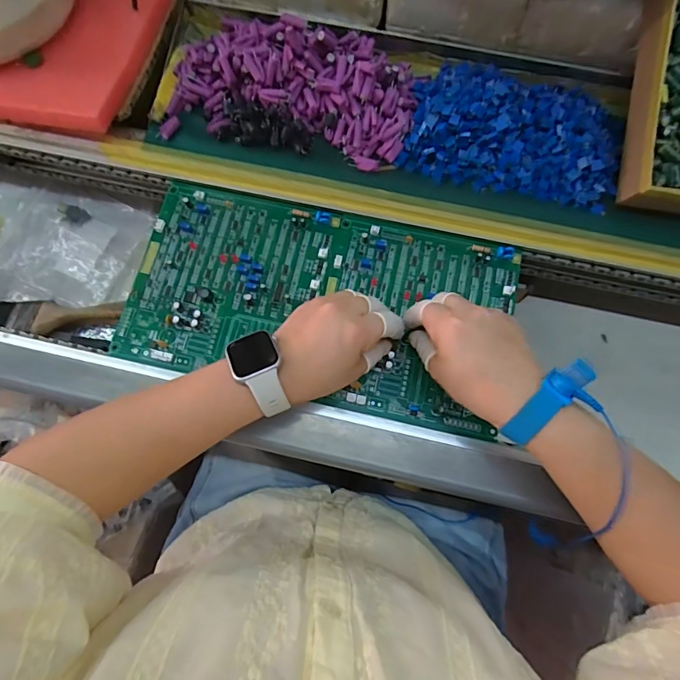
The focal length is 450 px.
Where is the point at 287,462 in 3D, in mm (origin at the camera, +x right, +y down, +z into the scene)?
(-63, 149, 540)

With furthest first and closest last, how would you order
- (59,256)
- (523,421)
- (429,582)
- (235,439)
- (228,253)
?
(59,256), (228,253), (235,439), (429,582), (523,421)

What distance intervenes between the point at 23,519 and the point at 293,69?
17.28 inches

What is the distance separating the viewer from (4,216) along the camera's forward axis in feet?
1.757

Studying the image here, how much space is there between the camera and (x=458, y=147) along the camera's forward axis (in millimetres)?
446

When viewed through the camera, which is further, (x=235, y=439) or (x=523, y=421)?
(x=235, y=439)

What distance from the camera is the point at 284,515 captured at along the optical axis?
46.1 centimetres

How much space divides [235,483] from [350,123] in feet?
1.365

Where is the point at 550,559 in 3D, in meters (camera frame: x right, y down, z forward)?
(0.327, 0.341, 0.693)

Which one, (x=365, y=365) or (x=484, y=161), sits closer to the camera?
(x=365, y=365)

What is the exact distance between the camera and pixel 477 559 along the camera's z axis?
1.614 feet

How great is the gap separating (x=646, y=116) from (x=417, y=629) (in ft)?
1.510

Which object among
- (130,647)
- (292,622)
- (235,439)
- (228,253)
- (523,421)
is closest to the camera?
(130,647)

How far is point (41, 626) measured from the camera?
239mm

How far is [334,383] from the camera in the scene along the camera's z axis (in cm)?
34.1

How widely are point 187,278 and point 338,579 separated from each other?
29.4cm

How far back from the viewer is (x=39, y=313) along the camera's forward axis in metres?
0.483

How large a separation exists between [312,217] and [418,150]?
12.7 cm

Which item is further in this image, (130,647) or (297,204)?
(297,204)

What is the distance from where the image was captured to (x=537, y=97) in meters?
0.433

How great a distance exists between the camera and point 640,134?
0.408 meters

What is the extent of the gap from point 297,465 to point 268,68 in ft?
1.417

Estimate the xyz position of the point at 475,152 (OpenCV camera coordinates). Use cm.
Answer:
(13.5, -18.7, 44.5)
